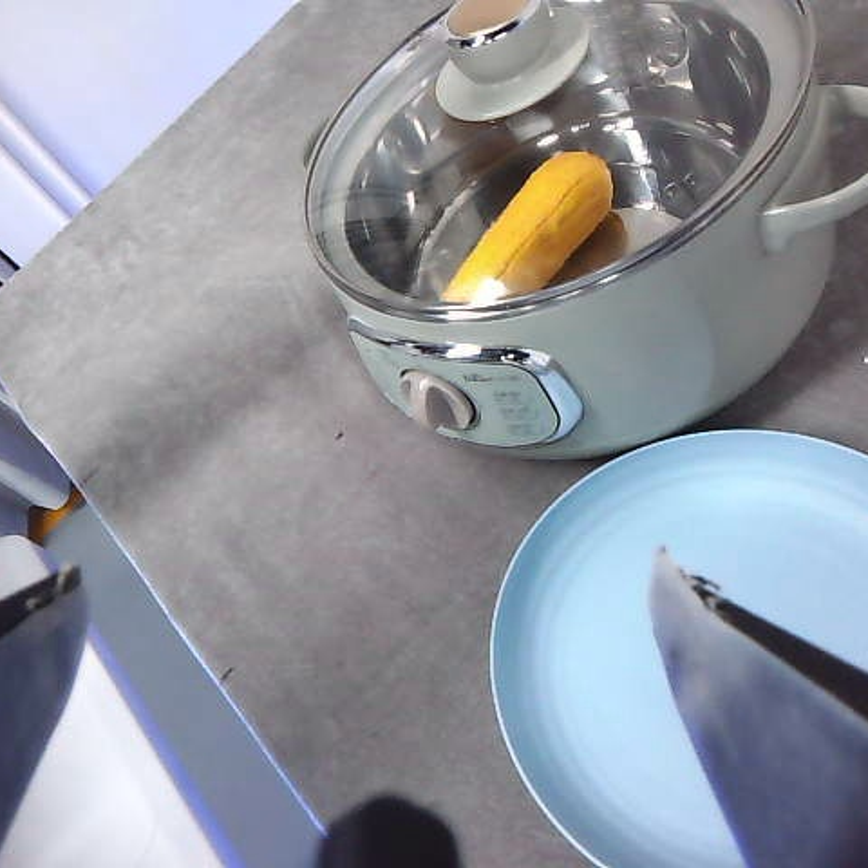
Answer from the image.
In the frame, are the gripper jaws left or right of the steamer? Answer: Left
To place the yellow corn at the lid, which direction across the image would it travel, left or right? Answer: Right
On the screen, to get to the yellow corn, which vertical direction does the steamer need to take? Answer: Up
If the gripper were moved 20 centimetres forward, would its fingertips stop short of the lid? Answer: Yes
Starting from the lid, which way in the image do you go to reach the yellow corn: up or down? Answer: Down
